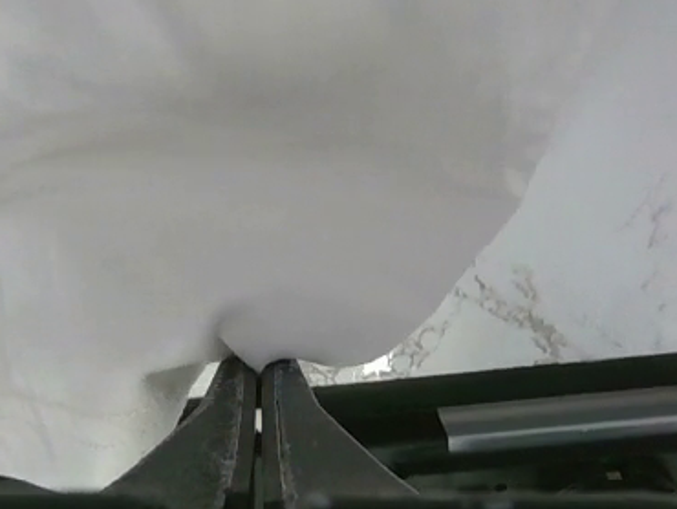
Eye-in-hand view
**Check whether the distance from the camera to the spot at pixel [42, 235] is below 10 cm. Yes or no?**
No.

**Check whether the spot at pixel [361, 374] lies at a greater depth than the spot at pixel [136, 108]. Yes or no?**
Yes.

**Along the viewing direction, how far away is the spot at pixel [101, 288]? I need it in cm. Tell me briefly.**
Around 23.5 cm.

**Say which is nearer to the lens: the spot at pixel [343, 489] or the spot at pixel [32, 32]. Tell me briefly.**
The spot at pixel [343, 489] is nearer the lens.

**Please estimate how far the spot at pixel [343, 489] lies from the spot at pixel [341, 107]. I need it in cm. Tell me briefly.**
Looks like 18.2 cm.

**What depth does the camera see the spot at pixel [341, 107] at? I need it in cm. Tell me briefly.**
The spot at pixel [341, 107] sits about 24.3 cm away.

